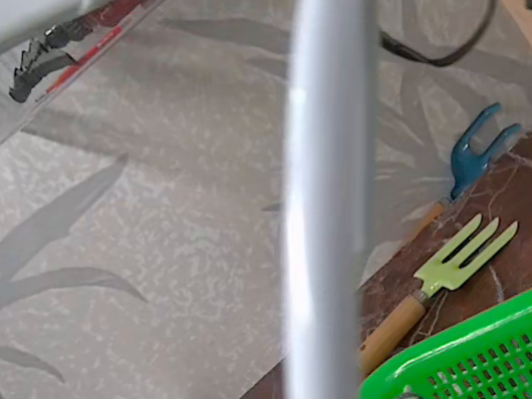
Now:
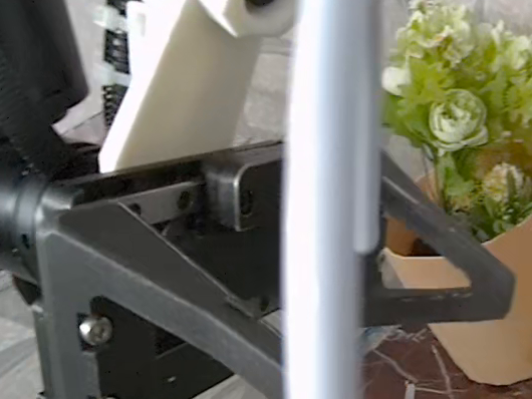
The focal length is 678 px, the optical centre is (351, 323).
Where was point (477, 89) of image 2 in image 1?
out of view
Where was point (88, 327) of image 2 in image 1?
moved
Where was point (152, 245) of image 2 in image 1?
moved
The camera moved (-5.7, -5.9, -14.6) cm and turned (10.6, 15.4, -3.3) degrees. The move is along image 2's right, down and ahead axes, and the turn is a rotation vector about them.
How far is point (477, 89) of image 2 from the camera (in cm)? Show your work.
In image 1: out of view, so can't triangulate
Depth ~ 62.8 cm
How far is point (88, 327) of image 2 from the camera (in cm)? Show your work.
In image 1: it moved, so can't triangulate
Depth ~ 16.4 cm
